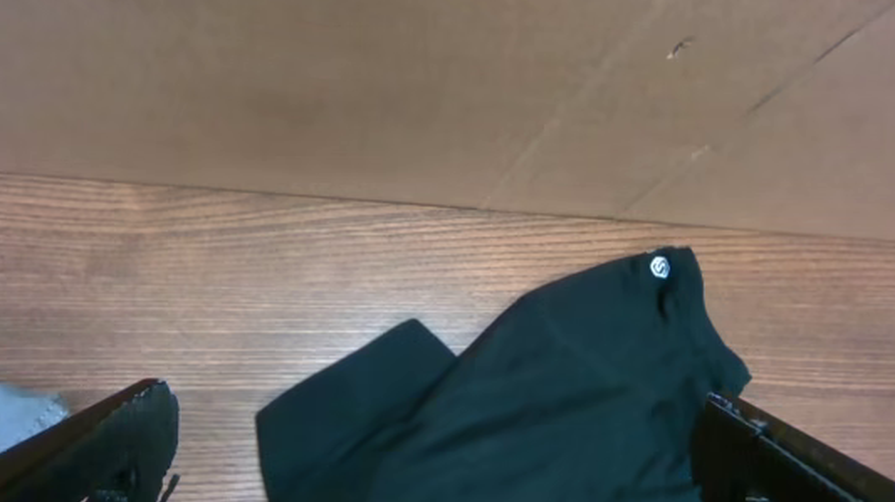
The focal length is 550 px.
find the forward offset of the dark fabric seen at column 531, row 427 from the fingertips along the tool axis
Use meters. Close to 0.250 meters.
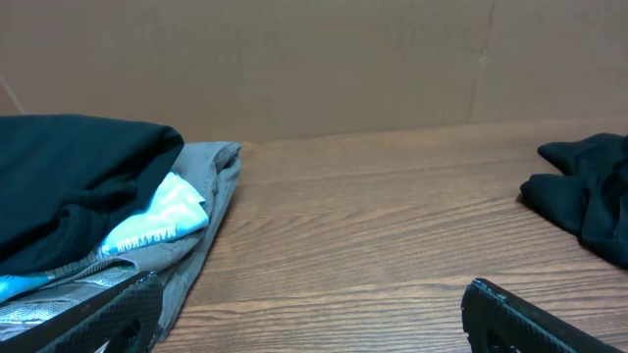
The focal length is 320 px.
find the forward offset of the dark fabric seen at column 85, row 165 from the fingertips along the tool axis
Use meters. Close to 0.187 meters.
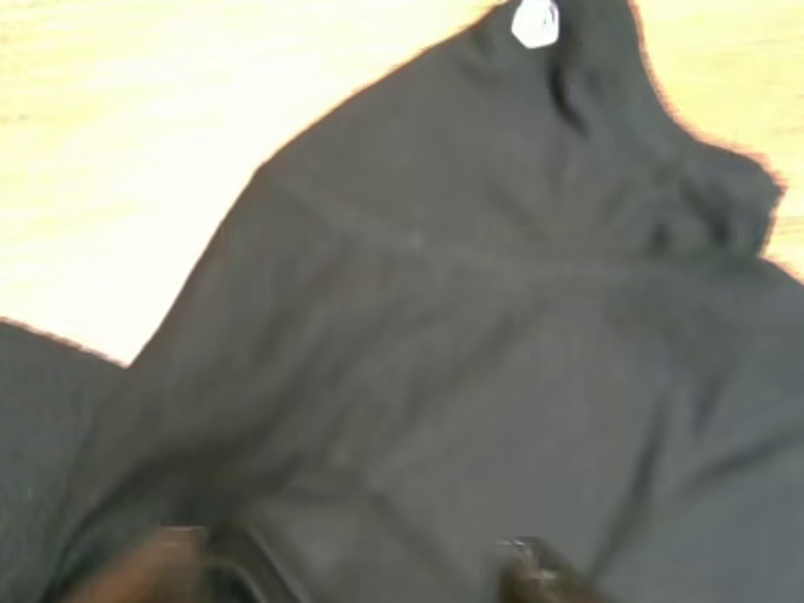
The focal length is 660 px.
find the forward offset of the dark fabric seen at column 486, row 349 from the fingertips along the tool axis
Use meters. Close to 0.140 meters.
